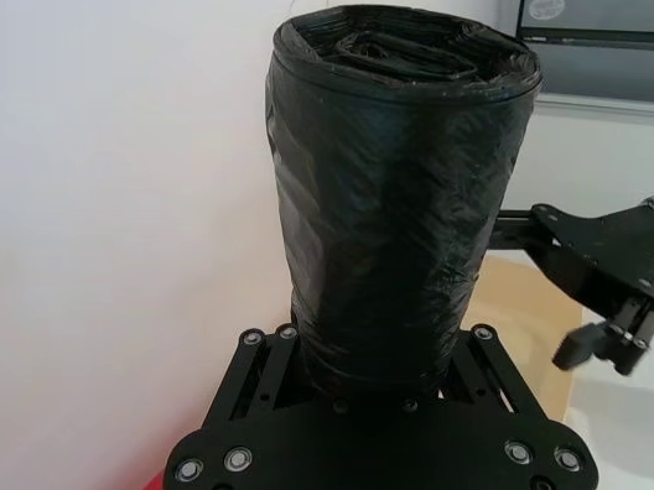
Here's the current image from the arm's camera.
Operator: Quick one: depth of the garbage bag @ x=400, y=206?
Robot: 8.3 cm
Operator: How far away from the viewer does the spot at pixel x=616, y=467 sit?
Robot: 42.1 cm
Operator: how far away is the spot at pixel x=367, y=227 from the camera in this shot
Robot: 8.7 cm
